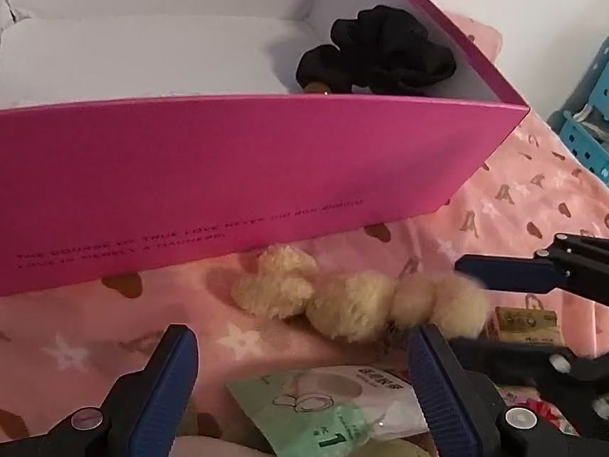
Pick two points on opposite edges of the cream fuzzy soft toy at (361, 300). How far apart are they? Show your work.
Physical span: about 3.1 cm
Edge pixels: (355, 341), (367, 271)
Apparent span = sqrt((367 - 355)^2 + (341 - 271)^2) = 71 px
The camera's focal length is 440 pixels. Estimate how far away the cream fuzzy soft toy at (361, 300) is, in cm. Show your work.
Depth = focal length * physical span / apparent span = 440 * 3.1 / 71 = 19.2 cm
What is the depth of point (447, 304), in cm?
17.4
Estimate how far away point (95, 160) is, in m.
0.128
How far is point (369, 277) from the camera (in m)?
0.189
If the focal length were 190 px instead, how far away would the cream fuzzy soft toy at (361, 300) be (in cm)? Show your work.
Depth = focal length * physical span / apparent span = 190 * 3.1 / 71 = 8.3 cm
